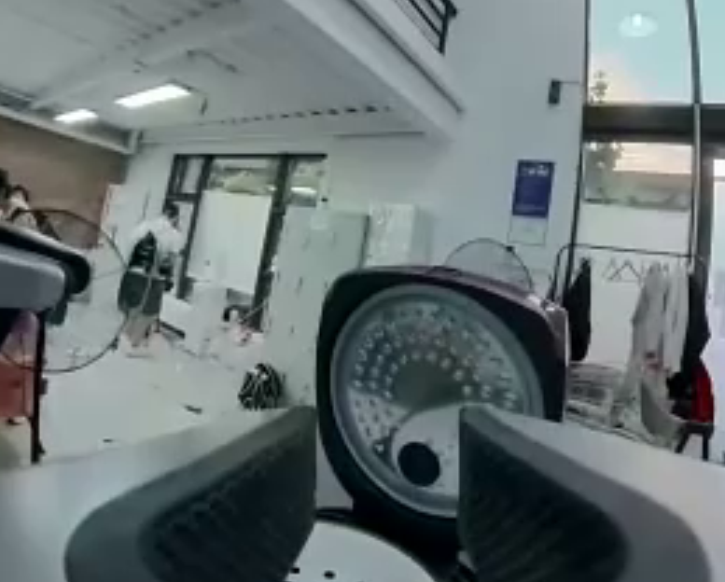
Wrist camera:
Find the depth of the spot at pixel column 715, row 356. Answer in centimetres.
Somewhere near 254.5 centimetres.

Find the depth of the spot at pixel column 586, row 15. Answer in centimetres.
Somewhere near 283.4 centimetres.

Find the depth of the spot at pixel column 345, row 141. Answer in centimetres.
Somewhere near 412.0 centimetres.

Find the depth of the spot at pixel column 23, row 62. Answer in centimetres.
Somewhere near 353.5 centimetres.

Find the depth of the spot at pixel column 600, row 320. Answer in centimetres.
Somewhere near 287.3 centimetres.

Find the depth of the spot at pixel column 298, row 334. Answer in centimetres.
Somewhere near 371.7 centimetres.

